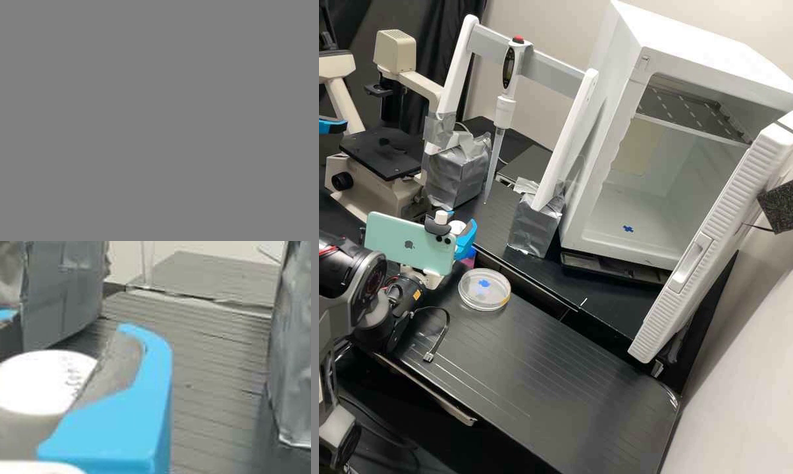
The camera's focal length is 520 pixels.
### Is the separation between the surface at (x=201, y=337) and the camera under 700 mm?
yes

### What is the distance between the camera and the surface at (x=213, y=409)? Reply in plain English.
I'd estimate 297 mm.

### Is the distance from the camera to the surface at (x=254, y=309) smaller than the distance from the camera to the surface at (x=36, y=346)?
no

